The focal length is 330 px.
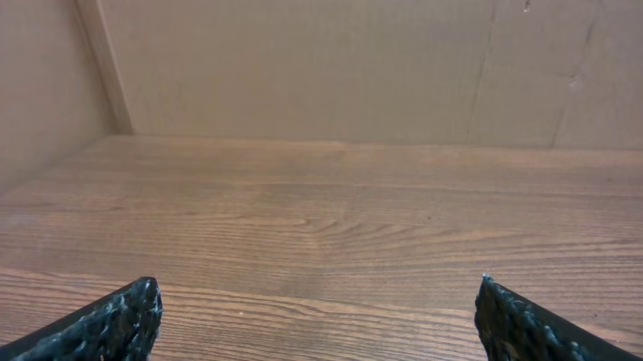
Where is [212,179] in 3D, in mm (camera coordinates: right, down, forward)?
(-172, -2, 510)

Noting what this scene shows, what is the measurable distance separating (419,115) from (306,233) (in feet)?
1.076

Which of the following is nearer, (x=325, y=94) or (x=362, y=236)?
(x=362, y=236)

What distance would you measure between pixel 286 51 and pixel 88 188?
1.269ft

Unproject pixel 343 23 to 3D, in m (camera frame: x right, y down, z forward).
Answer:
(0.033, -0.258, 0.530)

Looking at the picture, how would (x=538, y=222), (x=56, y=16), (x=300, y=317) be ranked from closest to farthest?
(x=300, y=317) < (x=538, y=222) < (x=56, y=16)

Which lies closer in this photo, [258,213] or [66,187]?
[258,213]

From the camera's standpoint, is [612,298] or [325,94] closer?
[612,298]

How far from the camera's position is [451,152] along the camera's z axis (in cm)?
56.6

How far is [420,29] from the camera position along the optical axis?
51.8cm

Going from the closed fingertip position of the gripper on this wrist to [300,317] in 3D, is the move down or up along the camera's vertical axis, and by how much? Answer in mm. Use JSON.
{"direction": "down", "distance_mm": 86}

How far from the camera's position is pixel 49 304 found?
0.307m

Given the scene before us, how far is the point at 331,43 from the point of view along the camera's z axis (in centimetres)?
54.8

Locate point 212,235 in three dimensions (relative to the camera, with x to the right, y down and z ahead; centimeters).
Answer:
(-13.2, 6.4, 38.9)

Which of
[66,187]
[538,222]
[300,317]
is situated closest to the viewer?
[300,317]

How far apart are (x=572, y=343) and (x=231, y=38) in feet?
2.019

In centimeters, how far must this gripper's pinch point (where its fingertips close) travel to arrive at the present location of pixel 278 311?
21.7

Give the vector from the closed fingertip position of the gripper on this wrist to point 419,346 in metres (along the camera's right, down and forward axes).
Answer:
(0.078, 0.099, 0.164)

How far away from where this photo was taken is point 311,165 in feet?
1.773

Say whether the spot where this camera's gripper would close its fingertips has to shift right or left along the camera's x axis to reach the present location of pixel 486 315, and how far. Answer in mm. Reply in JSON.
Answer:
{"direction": "right", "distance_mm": 47}

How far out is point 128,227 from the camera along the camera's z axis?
0.409 m

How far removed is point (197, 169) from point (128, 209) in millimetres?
125

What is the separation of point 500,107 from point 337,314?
46.7 centimetres

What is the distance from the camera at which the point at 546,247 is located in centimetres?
35.3

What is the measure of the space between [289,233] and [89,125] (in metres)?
0.531

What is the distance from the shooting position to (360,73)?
565mm

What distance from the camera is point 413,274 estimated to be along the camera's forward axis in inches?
12.81
